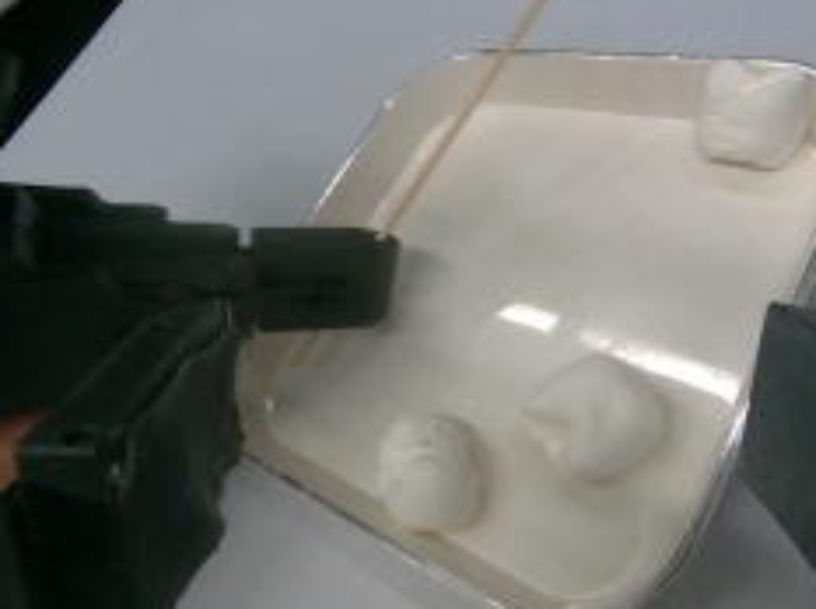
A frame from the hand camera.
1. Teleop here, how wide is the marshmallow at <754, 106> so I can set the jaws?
2.5 cm.
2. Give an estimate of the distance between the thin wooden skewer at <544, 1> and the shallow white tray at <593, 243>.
12.1 cm.
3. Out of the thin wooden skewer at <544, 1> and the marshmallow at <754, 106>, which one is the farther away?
The thin wooden skewer.
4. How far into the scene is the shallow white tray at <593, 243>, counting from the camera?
21.2 cm.
